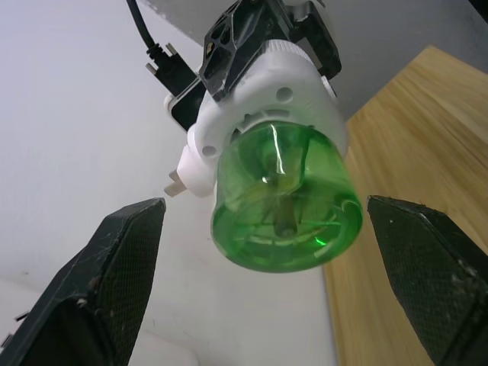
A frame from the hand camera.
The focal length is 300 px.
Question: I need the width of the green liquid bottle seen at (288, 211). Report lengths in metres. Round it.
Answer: 0.04 m

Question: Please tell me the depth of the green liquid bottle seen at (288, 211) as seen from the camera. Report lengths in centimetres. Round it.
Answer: 10 cm

